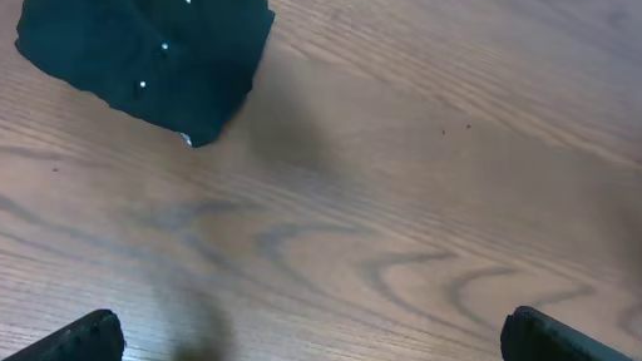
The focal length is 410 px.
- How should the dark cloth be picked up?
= Pinch a raised edge or fold
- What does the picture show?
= A dark green-blue piece of fabric with small shiny dots lies on a wood-grain surface, with two black gripper tips at the bottom edge.
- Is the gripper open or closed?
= The gripper is open.
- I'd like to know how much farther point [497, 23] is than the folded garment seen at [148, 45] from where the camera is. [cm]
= 22.8
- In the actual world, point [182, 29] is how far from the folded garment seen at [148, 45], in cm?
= 4.0
